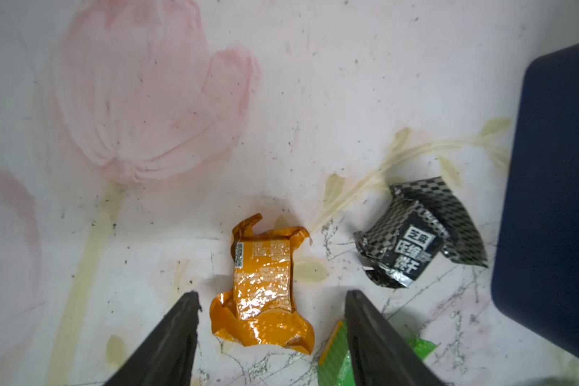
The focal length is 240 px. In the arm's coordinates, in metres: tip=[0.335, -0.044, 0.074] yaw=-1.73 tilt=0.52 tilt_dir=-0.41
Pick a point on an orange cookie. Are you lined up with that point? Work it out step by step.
Orange cookie: pixel (263, 287)
Spot straight below the gripper: (262, 268)
Error right in the picture ~ 0.001 m
Error up in the picture ~ -0.010 m
Picture right, in the arm's axes = (cos(yaw), sin(yaw)) = (cos(-1.73), sin(-1.73)) = (-0.159, -0.987)
Picture up, in the arm's axes = (-sin(yaw), cos(yaw)) = (0.987, -0.159)
Move = error right * picture right + error up * picture up = 0.001 * (-0.159, -0.987) + (-0.010) * (0.987, -0.159) = (-0.010, 0.001) m
Goal = tip + move = (0.335, -0.044) + (-0.010, 0.001) = (0.325, -0.043) m
Length of the move = sqrt((-0.010)**2 + 0.001**2) = 0.010 m
Lined up (within 0.02 m)? 0.010 < 0.02, so yes
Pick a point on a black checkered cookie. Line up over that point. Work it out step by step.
Black checkered cookie: pixel (416, 242)
Spot straight below the gripper: (262, 268)
Error right in the picture ~ 0.093 m
Error up in the picture ~ 0.010 m
Picture right, in the arm's axes = (cos(yaw), sin(yaw)) = (cos(-1.73), sin(-1.73)) = (-0.159, -0.987)
Picture up, in the arm's axes = (-sin(yaw), cos(yaw)) = (0.987, -0.159)
Move = error right * picture right + error up * picture up = 0.093 * (-0.159, -0.987) + 0.010 * (0.987, -0.159) = (-0.005, -0.093) m
Goal = tip + move = (0.335, -0.044) + (-0.005, -0.093) = (0.330, -0.137) m
Length of the move = sqrt((-0.005)**2 + (-0.093)**2) = 0.093 m
Already lined up (within 0.02 m)? 0.093 >= 0.02, so no
